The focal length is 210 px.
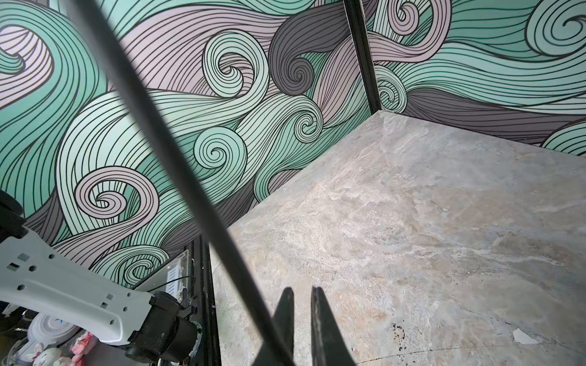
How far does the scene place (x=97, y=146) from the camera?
48.6 cm

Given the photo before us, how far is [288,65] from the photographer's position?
0.60m

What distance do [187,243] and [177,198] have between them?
0.531 ft

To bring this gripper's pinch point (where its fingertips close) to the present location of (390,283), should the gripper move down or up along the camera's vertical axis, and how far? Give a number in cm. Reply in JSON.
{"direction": "down", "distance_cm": 11.3}

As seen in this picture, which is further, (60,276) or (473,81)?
(473,81)

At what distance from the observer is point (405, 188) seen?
46.4cm

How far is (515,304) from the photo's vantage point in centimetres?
26.9

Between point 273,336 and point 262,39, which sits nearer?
point 273,336

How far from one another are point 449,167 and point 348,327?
37.2cm

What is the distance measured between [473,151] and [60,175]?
939 mm

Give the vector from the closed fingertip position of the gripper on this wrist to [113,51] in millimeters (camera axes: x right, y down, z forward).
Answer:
(-42, -78, -47)

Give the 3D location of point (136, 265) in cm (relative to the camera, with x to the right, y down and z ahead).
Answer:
(-51.3, 25.0, 64.1)

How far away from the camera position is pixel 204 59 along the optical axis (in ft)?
1.67

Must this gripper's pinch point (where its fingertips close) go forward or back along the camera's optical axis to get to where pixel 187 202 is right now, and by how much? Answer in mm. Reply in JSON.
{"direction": "back", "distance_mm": 38}

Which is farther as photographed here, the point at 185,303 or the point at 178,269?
the point at 178,269

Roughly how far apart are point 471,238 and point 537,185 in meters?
0.15

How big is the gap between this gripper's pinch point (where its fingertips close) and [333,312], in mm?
315

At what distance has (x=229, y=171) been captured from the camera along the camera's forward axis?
25.53 inches

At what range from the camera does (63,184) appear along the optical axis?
0.49 metres

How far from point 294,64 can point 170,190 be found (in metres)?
0.50

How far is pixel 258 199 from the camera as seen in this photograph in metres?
0.73

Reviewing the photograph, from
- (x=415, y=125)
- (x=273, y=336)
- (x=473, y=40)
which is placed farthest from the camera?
(x=415, y=125)

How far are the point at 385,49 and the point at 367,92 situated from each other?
0.15 meters

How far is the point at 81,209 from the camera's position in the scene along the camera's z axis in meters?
0.52

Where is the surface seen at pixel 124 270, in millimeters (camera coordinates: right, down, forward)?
(-542, 259, 632)

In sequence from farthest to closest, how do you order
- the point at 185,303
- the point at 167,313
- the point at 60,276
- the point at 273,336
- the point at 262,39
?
the point at 262,39, the point at 185,303, the point at 167,313, the point at 60,276, the point at 273,336

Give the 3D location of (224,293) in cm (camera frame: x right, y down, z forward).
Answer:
(-18.2, 25.0, 48.5)
